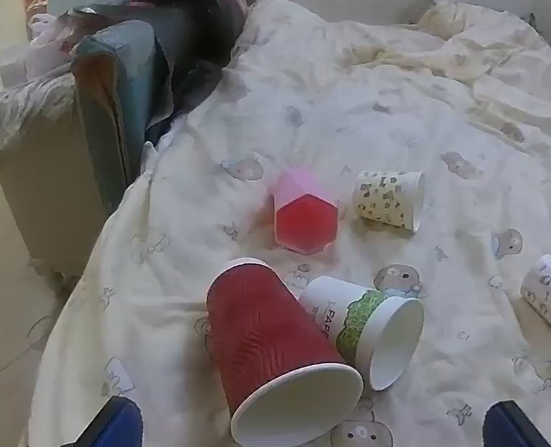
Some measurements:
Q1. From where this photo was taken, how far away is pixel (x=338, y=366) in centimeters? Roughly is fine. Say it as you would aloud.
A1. Twenty-one centimetres

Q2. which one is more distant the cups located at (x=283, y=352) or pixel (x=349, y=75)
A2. Pixel (x=349, y=75)

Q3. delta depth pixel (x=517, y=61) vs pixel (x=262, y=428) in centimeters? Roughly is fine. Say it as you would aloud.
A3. Eighty-three centimetres

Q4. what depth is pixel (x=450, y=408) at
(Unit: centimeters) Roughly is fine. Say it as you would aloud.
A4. Twenty-six centimetres

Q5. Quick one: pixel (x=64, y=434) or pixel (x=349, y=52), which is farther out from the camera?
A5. Pixel (x=349, y=52)

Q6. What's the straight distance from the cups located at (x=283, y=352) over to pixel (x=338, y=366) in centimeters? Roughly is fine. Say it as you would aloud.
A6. Three centimetres

